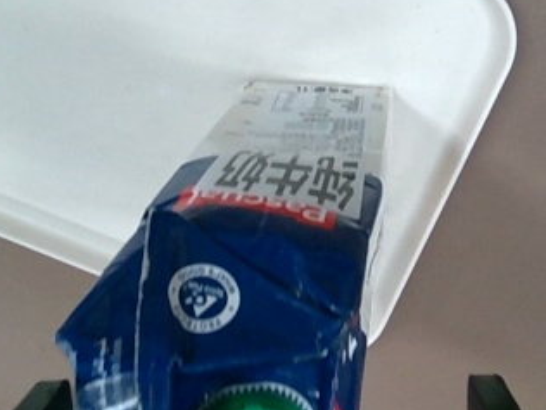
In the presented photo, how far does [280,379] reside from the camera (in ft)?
0.517

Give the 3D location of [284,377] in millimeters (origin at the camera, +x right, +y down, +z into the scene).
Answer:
(3, 39, 158)

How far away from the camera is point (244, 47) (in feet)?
1.052

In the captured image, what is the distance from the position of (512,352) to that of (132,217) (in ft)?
0.726

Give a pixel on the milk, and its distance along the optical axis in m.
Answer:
(260, 300), 0.163 m

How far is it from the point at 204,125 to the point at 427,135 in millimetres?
112

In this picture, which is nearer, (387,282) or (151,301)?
(151,301)

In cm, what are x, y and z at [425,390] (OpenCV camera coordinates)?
(8.8, 10.6, 38.9)

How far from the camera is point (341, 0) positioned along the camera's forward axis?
303mm

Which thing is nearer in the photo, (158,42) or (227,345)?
(227,345)

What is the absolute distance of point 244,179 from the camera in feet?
0.667

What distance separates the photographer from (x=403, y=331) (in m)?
0.375

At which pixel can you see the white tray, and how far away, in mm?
(54, 56), 341 mm

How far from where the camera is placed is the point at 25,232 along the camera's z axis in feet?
1.260

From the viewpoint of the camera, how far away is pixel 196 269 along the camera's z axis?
0.167 m

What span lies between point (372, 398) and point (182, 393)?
10.46 inches

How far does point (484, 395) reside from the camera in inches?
5.45

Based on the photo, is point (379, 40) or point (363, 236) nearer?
point (363, 236)
